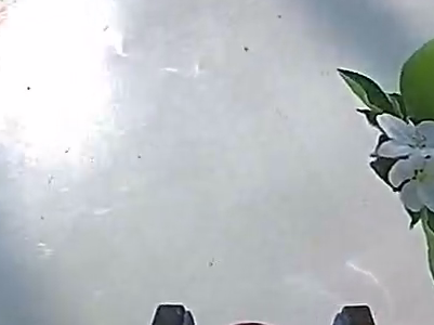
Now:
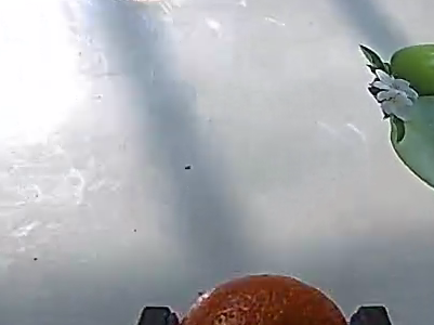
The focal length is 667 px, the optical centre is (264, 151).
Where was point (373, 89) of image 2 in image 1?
[381, 163]
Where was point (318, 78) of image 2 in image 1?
[274, 169]
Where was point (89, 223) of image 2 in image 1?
out of view
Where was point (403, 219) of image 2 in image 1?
out of view
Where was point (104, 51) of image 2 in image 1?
out of view
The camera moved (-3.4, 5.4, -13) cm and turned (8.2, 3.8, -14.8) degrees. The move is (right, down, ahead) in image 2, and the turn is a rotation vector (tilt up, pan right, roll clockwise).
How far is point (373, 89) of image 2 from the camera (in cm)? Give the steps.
Match in image 1: (381, 163)
Lens distortion: small
With the camera's turn undone = (381, 163) rotated by (-8.2, -3.8, 14.8) degrees = (318, 282)
Disparity in y = 282 - 89 = 193 px
Pixels from centre = 282 - 151 = 131 px
Depth = (focal length · move down - pixels from centre · move ahead) / disparity = (667 · 5.4 - 131 · (-13)) / 193 = (3601.8 - (-1703)) / 193 = 5304.8 / 193 = 27.5 cm
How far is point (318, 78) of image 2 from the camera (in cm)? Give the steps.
Match in image 1: (274, 169)
Lens distortion: small
With the camera's turn undone = (274, 169) rotated by (-8.2, -3.8, 14.8) degrees = (213, 261)
Disparity in y = 261 - 78 = 183 px
Pixels from centre = 261 - 151 = 110 px
Depth = (focal length · move down - pixels from centre · move ahead) / disparity = (667 · 5.4 - 110 · (-13)) / 183 = (3601.8 - (-1430)) / 183 = 5031.8 / 183 = 27.5 cm
